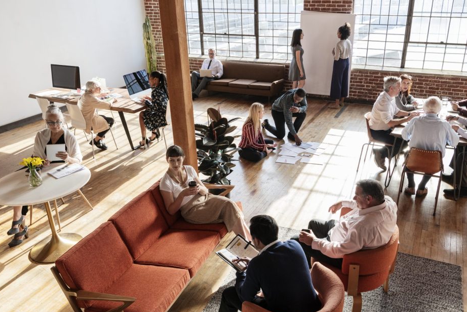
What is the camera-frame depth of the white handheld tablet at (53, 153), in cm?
445.3
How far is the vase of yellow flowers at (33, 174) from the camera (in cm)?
383.2
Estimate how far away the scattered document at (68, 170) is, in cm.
416.4
